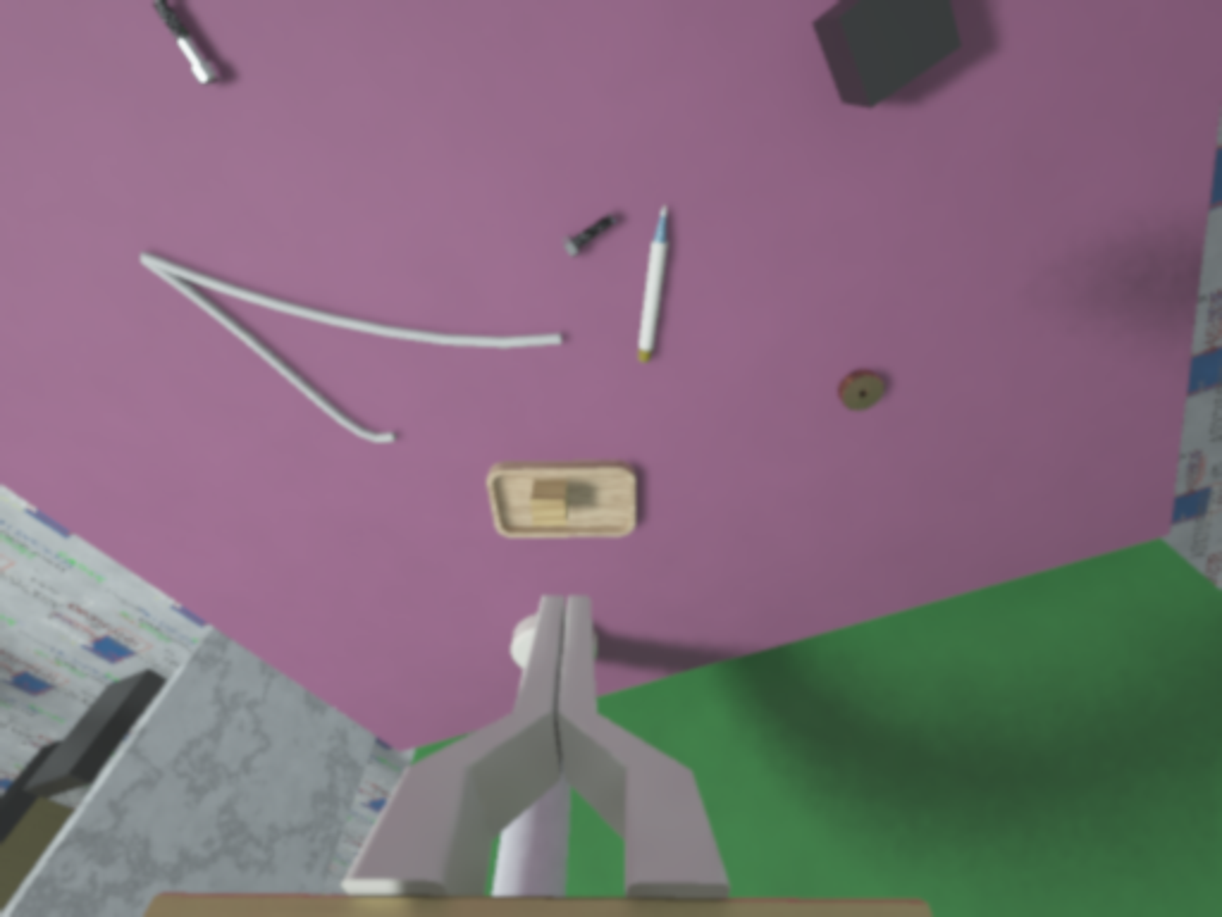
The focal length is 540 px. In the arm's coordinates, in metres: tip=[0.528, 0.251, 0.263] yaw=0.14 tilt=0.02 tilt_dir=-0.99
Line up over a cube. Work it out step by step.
Cube: pixel (884, 44)
Spot straight below the gripper: (599, 239)
Error right in the picture ≈ 0.136 m
Error up in the picture ≈ 0.097 m
Picture right, in the arm's axes = (cos(yaw), sin(yaw)) = (cos(0.14), sin(0.14)) = (0.990, 0.140)
Picture up, in the arm's axes = (-sin(yaw), cos(yaw)) = (-0.140, 0.990)
Move = error right × picture right + error up × picture up = 0.136 × (0.990, 0.140) + 0.097 × (-0.140, 0.990) = (0.121, 0.115) m
Goal = tip + move = (0.528, 0.251) + (0.121, 0.115) = (0.649, 0.366) m
Distance to move = √(0.121² + 0.115²) = 0.167 m
Lined up before moving (within 0.02 m)? 0.167 ≥ 0.02, so no
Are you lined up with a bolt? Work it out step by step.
Bolt: pixel (588, 235)
Spot straight below the gripper: (599, 239)
Error right in the picture ≈ -0.007 m
Error up in the picture ≈ 0.005 m
Picture right, in the arm's axes = (cos(yaw), sin(yaw)) = (cos(0.14), sin(0.14)) = (0.990, 0.140)
Picture up, in the arm's axes = (-sin(yaw), cos(yaw)) = (-0.140, 0.990)
Move = error right × picture right + error up × picture up = -0.007 × (0.990, 0.140) + 0.005 × (-0.140, 0.990) = (-0.008, 0.004) m
Goal = tip + move = (0.528, 0.251) + (-0.008, 0.004) = (0.520, 0.255) m
Distance to move = √((-0.008)² + 0.004²) = 0.009 m
Lined up (within 0.02 m)? 0.009 < 0.02, so yes
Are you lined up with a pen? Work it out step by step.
Pen: pixel (652, 290)
Spot straight below the gripper: (599, 239)
Error right in the picture ≈ 0.034 m
Error up in the picture ≈ -0.030 m
Picture right, in the arm's axes = (cos(yaw), sin(yaw)) = (cos(0.14), sin(0.14)) = (0.990, 0.140)
Picture up, in the arm's axes = (-sin(yaw), cos(yaw)) = (-0.140, 0.990)
Move = error right × picture right + error up × picture up = 0.034 × (0.990, 0.140) + (-0.030) × (-0.140, 0.990) = (0.038, -0.025) m
Goal = tip + move = (0.528, 0.251) + (0.038, -0.025) = (0.566, 0.226) m
Distance to move = √(0.038² + (-0.025)²) = 0.045 m
Lined up (within 0.02 m)? 0.045 ≥ 0.02, so no
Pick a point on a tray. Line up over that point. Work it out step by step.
Tray: pixel (588, 497)
Spot straight below the gripper: (599, 239)
Error right in the picture ≈ -0.015 m
Error up in the picture ≈ -0.213 m
Picture right, in the arm's axes = (cos(yaw), sin(yaw)) = (cos(0.14), sin(0.14)) = (0.990, 0.140)
Picture up, in the arm's axes = (-sin(yaw), cos(yaw)) = (-0.140, 0.990)
Move = error right × picture right + error up × picture up = -0.015 × (0.990, 0.140) + (-0.213) × (-0.140, 0.990) = (0.015, -0.213) m
Goal = tip + move = (0.528, 0.251) + (0.015, -0.213) = (0.543, 0.038) m
Distance to move = √(0.015² + (-0.213)²) = 0.214 m
Lined up before moving (within 0.02 m)? 0.214 ≥ 0.02, so no
